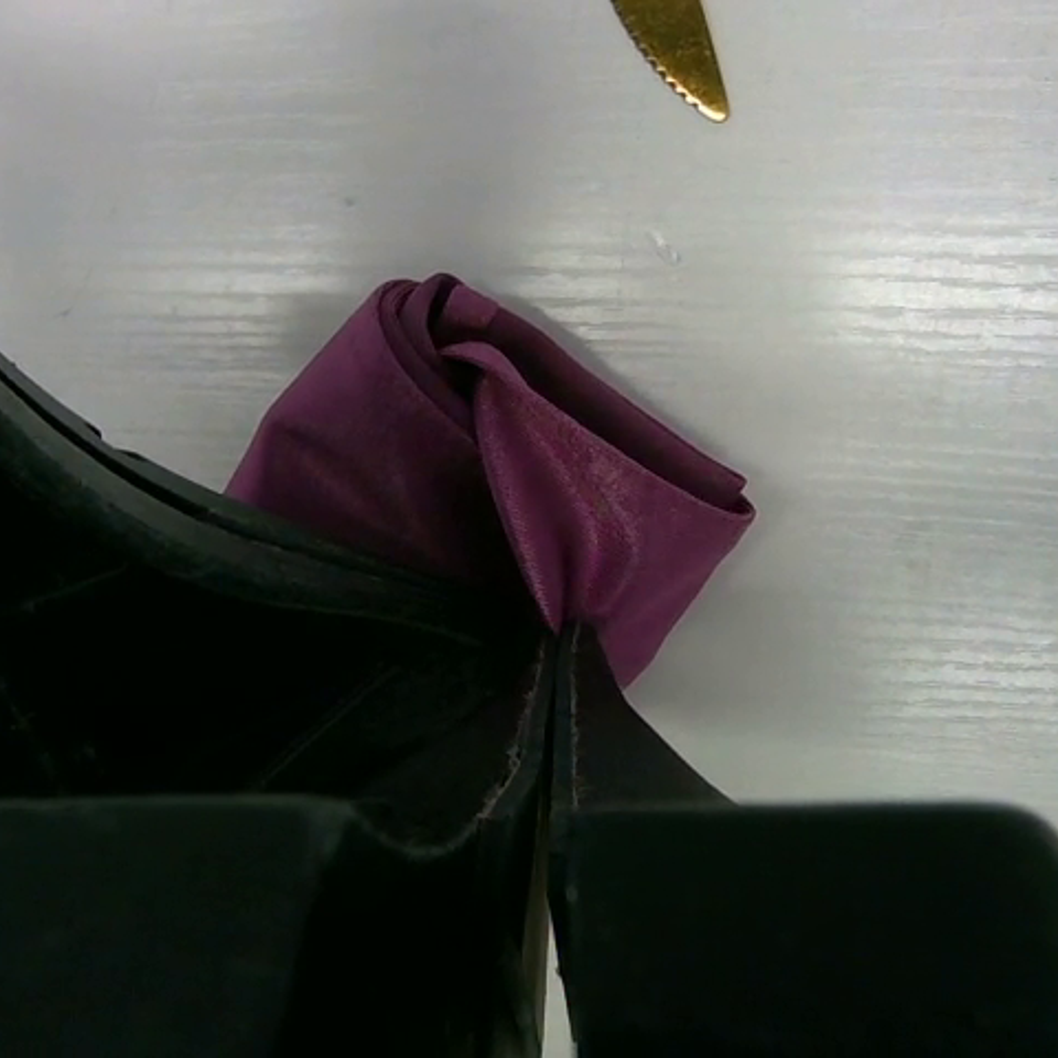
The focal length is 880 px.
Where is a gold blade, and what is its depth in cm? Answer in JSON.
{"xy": [668, 31], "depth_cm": 15.0}
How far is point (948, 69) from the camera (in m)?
0.14
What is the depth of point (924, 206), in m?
0.15
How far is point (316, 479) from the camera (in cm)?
15.5
